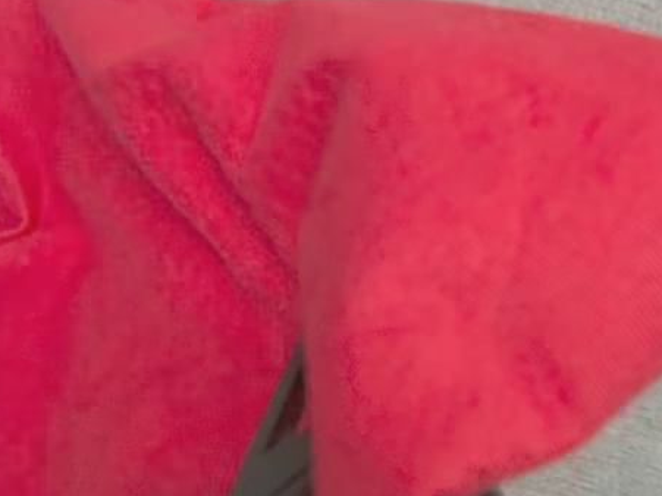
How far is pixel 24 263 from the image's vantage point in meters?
0.172

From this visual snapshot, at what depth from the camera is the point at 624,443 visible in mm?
219

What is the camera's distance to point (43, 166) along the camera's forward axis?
177mm

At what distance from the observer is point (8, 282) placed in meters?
0.173
